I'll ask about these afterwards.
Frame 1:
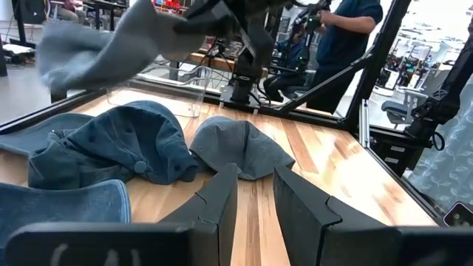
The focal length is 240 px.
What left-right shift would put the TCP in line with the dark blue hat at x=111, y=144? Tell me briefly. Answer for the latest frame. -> My estimate is 19 centimetres left.
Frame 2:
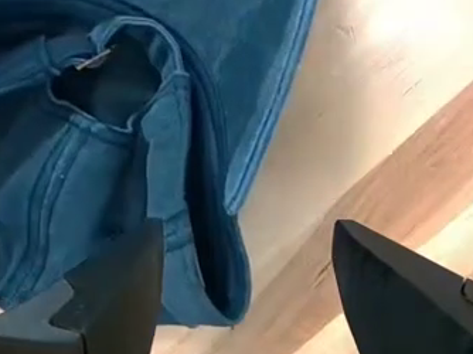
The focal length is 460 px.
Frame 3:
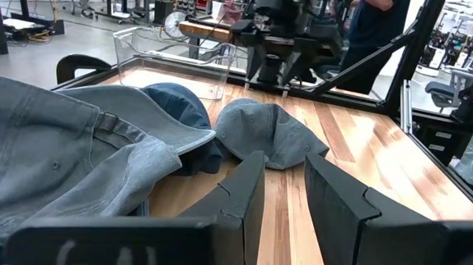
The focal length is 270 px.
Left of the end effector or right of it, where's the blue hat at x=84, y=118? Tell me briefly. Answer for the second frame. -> Hmm, left.
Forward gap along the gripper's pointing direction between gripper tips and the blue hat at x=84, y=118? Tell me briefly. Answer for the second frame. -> About 8 centimetres, forward only.
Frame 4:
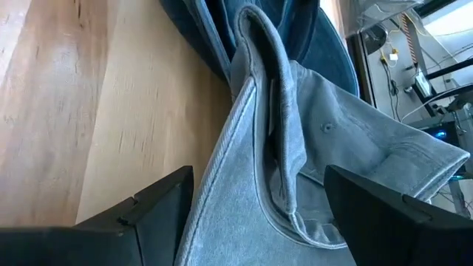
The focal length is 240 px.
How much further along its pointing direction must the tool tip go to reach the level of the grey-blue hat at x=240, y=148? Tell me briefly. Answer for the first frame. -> About 30 centimetres along the axis.
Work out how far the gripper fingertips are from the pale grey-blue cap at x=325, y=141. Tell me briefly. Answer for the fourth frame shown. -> My estimate: 10 centimetres.
